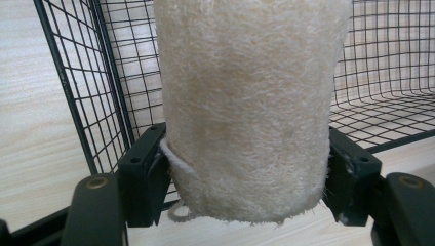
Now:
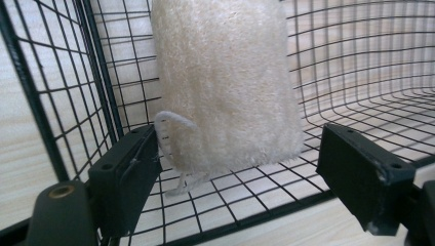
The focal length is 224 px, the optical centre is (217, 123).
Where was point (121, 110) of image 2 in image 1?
[131, 113]
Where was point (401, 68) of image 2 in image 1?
[380, 74]
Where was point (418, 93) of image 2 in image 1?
[399, 97]
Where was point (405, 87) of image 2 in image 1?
[386, 92]
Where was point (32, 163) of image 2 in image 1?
[64, 155]
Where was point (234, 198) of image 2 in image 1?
hidden
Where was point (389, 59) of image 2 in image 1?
[367, 67]
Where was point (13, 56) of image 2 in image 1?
[61, 78]
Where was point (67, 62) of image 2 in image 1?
[91, 77]
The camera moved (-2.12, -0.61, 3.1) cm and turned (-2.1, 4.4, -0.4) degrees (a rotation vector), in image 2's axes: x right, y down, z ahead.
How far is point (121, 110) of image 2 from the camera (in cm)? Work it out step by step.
Same point in image 1: (131, 113)
Lens distortion: small
Without the rotation = (131, 113) rotated by (2.1, -4.4, 0.4) degrees = (110, 104)
Disparity in x = 110 - 121 = -11 px
Pixels from centre = 110 - 217 = -107 px
Depth = (focal length · move right - pixels from centre · move ahead) / disparity = (224 · (-2.12) - (-107) · 3.1) / (-11) = (-474.88 - (-331.7)) / (-11) = -143.18 / (-11) = 13.0 cm
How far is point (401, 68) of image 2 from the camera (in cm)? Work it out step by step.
Same point in image 1: (380, 74)
Lens distortion: small
Without the rotation = (380, 74) rotated by (2.1, -4.4, 0.4) degrees = (357, 69)
Disparity in x = 357 - 401 = -44 px
Pixels from centre = 357 - 217 = 140 px
Depth = (focal length · move right - pixels from centre · move ahead) / disparity = (224 · (-2.12) - 140 · 3.1) / (-44) = (-474.88 - 434) / (-44) = -908.88 / (-44) = 20.7 cm
